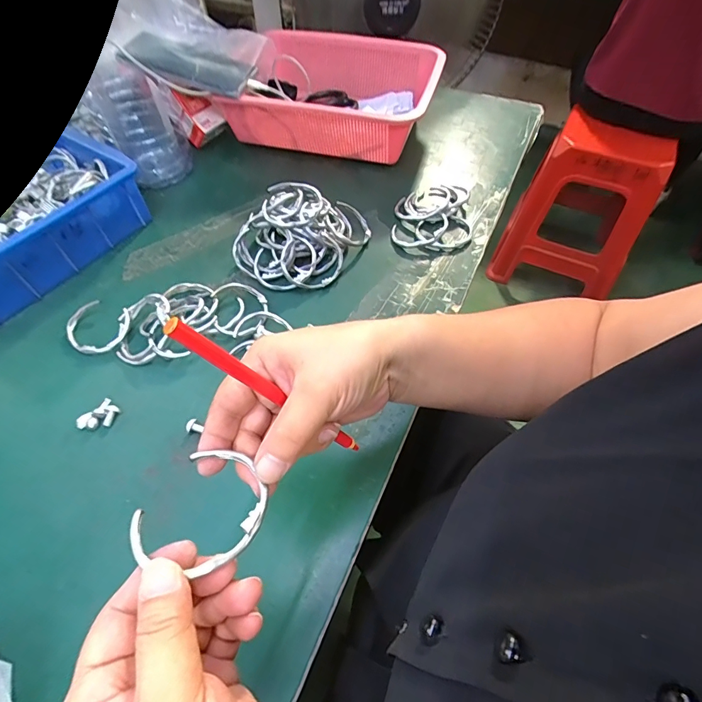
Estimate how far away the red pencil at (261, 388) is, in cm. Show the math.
Opposite edges: (165, 322), (354, 450)
True span across the line of sight: about 13.1 cm
Apparent span = sqrt((354 - 165)^2 + (450 - 322)^2) = 228 px
Focal length: about 410 px
Depth = focal length * true span / apparent span = 410 * 13.1 / 228 = 23.6 cm
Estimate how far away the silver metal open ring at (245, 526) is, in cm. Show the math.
Opposite edges: (249, 458), (141, 568)
True span across the line of sight: about 7.7 cm
Apparent span = sqrt((249 - 141)^2 + (568 - 458)^2) = 154 px
Depth = focal length * true span / apparent span = 410 * 7.7 / 154 = 20.5 cm
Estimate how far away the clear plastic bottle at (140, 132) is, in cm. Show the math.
Opposite edges: (100, 63), (173, 184)
True span across the line of sight: about 18.4 cm
Apparent span = sqrt((173 - 100)^2 + (184 - 63)^2) = 141 px
Depth = focal length * true span / apparent span = 410 * 18.4 / 141 = 53.5 cm
